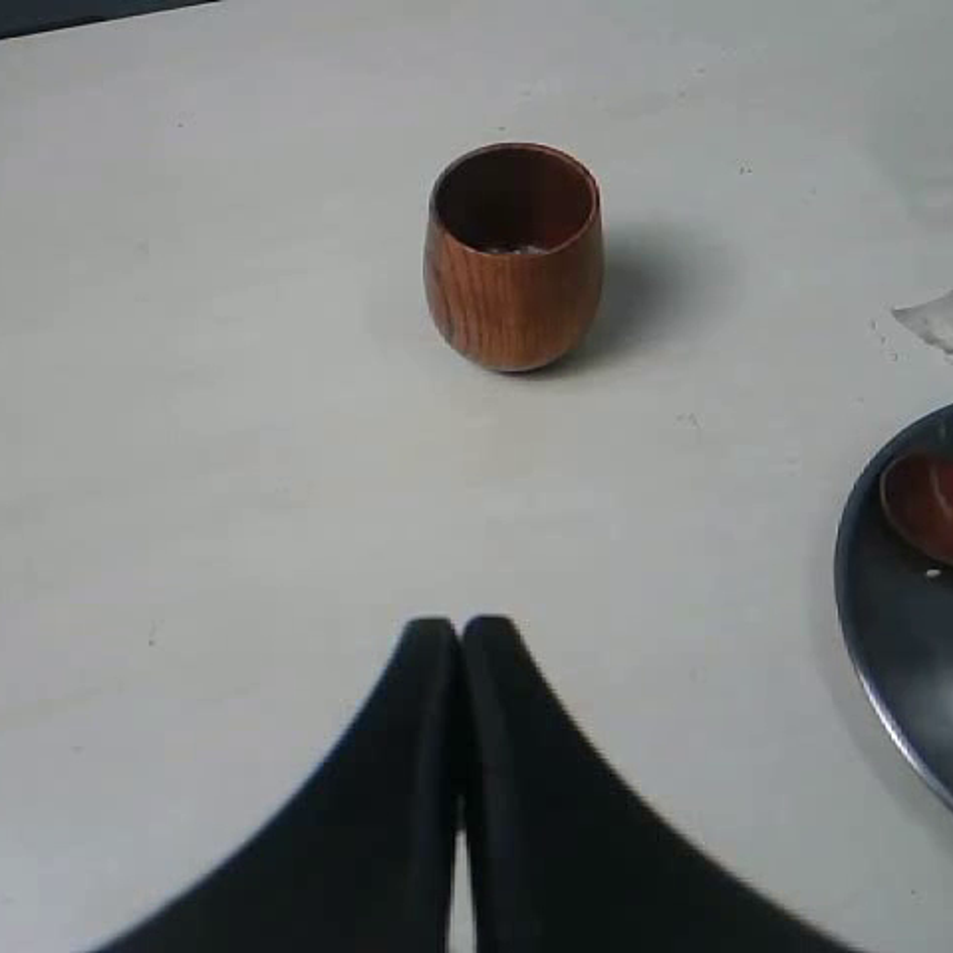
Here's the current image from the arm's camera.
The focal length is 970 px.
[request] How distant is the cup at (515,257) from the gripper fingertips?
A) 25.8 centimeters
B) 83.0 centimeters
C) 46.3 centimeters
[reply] A
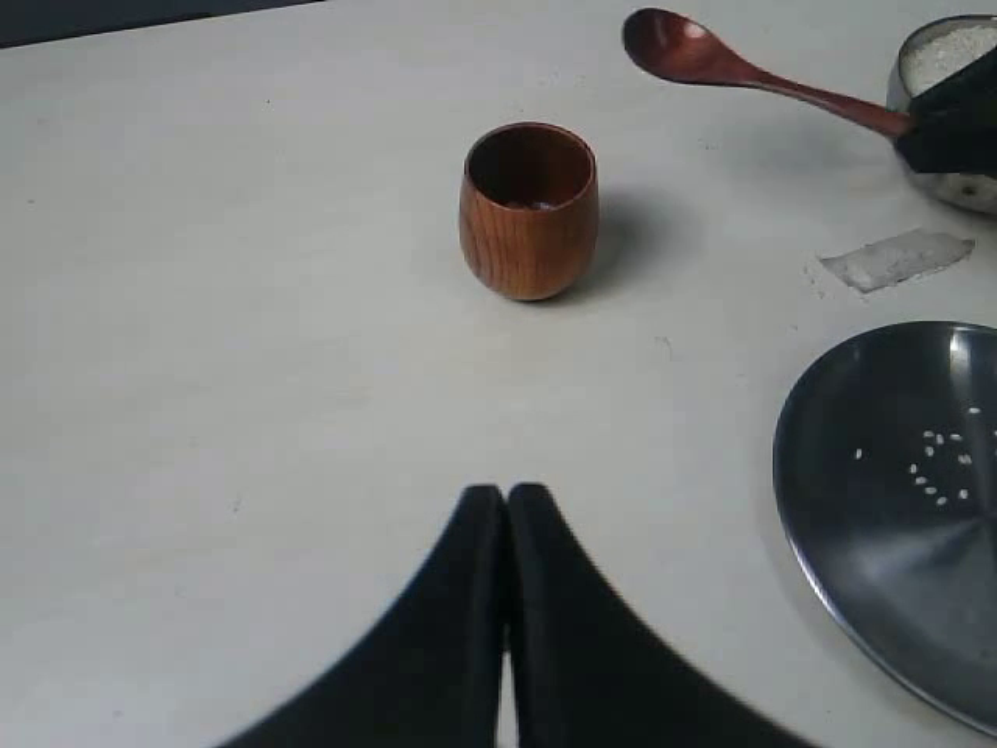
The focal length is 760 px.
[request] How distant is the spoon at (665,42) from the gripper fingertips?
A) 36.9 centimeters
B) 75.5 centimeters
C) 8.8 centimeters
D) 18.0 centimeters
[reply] A
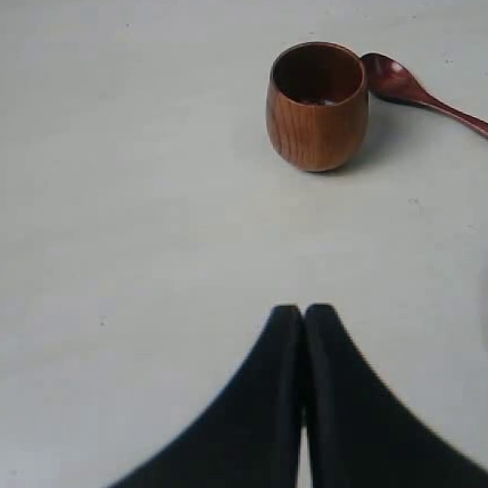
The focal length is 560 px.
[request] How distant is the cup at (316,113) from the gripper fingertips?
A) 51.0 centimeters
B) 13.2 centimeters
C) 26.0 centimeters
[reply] C
